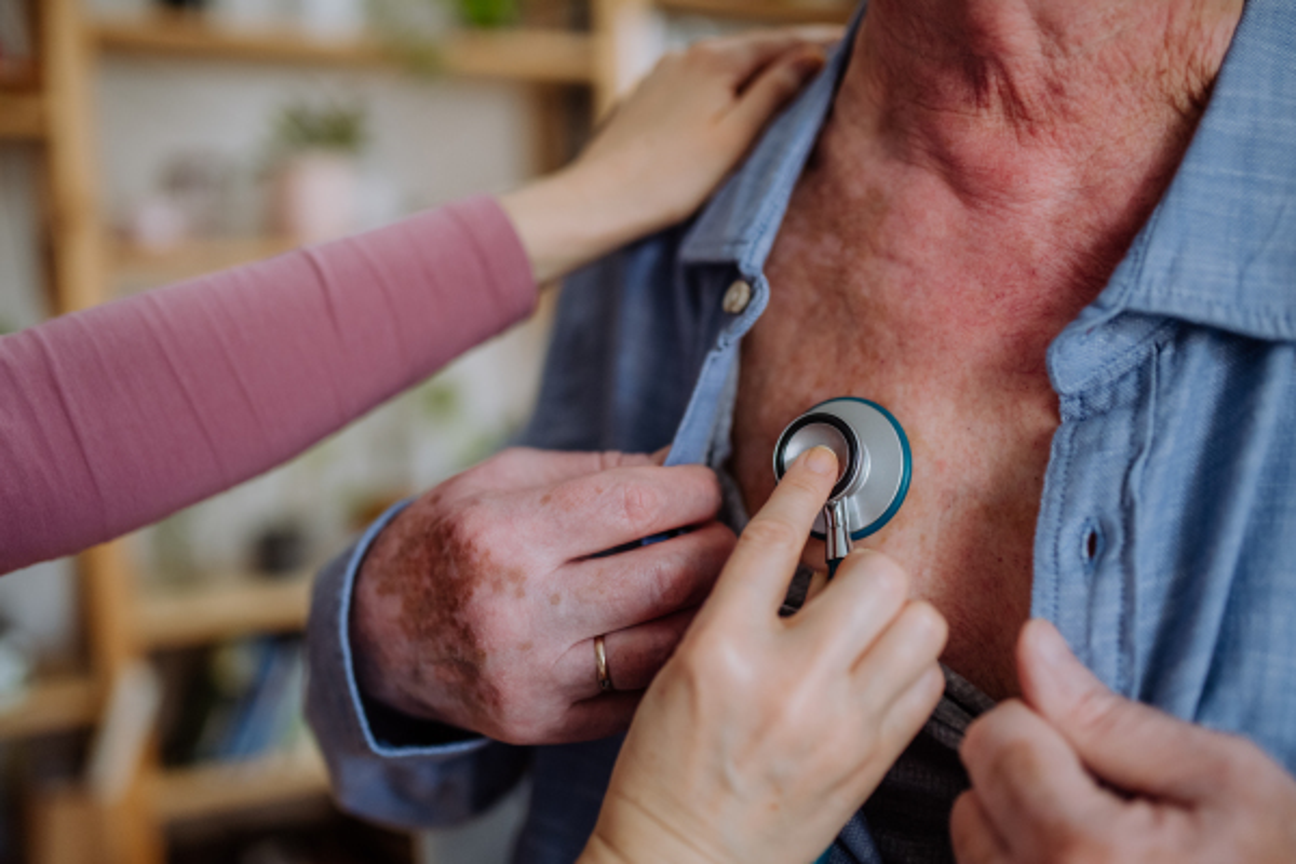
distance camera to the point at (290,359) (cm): 47.9
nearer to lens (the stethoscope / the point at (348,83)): stethoscope
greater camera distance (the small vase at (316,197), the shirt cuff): small vase
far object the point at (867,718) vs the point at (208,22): point at (208,22)
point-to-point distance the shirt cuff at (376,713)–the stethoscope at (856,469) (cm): 24.4
